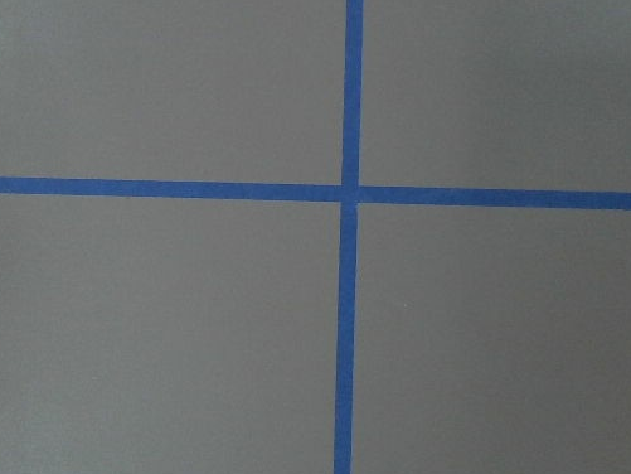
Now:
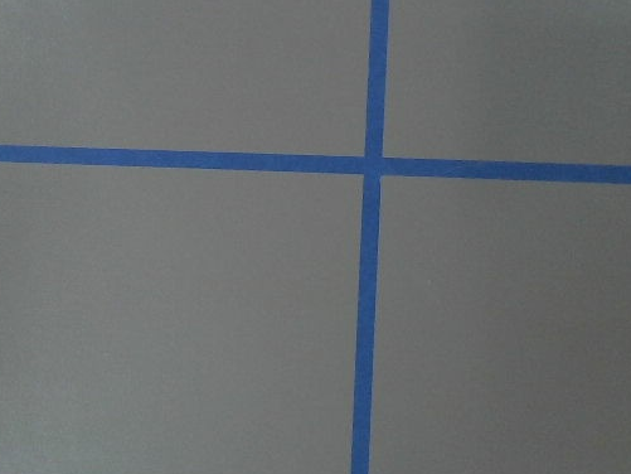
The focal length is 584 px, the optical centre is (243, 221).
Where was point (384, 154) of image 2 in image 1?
[361, 183]
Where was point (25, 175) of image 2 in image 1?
[15, 206]
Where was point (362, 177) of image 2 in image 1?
[339, 205]
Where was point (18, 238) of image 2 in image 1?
[8, 267]
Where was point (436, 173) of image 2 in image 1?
[410, 200]
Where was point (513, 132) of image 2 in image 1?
[484, 161]
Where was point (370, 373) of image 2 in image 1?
[350, 395]
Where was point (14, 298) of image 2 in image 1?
[5, 324]
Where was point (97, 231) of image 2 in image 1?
[85, 259]
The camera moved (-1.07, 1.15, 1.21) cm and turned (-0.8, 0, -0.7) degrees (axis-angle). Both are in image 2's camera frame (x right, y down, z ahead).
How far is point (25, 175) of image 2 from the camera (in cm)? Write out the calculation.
In image 1: (15, 206)
Lens distortion: small
Without the rotation = (15, 206) rotated by (0.8, 0, 0.7) degrees = (15, 195)
Disparity in y = 195 - 175 = 20 px
Pixels from centre = 195 - 221 = -26 px
Depth = (focal length · move down - pixels from centre · move ahead) / disparity = (584 · 1.15 - (-26) · 1.21) / 20 = (671.6 - (-31.46)) / 20 = 703.06 / 20 = 35.2 cm
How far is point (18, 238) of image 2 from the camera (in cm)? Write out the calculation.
In image 1: (8, 267)
Lens distortion: small
Without the rotation = (8, 267) rotated by (0.8, 0, 0.7) degrees = (8, 256)
Disparity in y = 256 - 238 = 18 px
Pixels from centre = 256 - 221 = 35 px
Depth = (focal length · move down - pixels from centre · move ahead) / disparity = (584 · 1.15 - 35 · 1.21) / 18 = (671.6 - 42.35) / 18 = 629.25 / 18 = 35.0 cm
